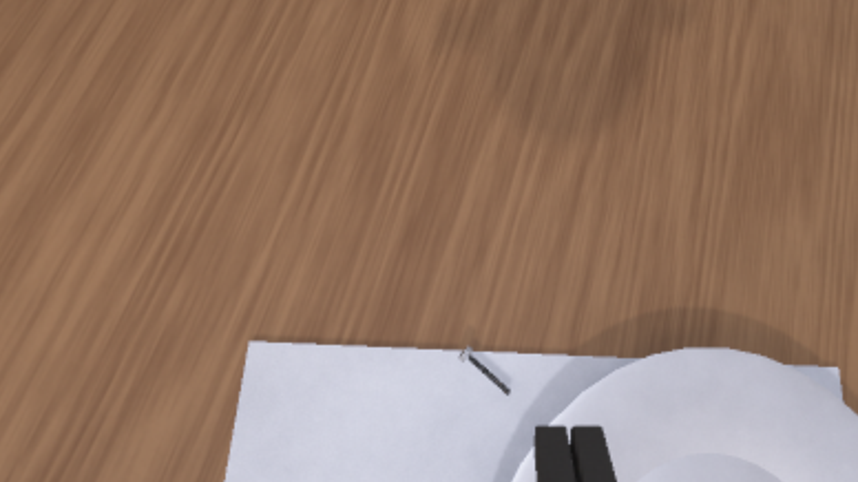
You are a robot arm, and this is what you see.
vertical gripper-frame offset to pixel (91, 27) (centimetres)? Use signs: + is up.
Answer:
+9.7
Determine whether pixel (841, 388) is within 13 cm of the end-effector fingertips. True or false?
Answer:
False
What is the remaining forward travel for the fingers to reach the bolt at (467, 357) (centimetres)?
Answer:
9.3
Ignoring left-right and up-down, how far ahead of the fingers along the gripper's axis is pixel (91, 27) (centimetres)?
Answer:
15.4
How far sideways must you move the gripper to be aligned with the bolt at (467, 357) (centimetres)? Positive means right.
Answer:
-3.0
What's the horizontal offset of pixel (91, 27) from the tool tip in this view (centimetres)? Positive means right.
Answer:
-20.4
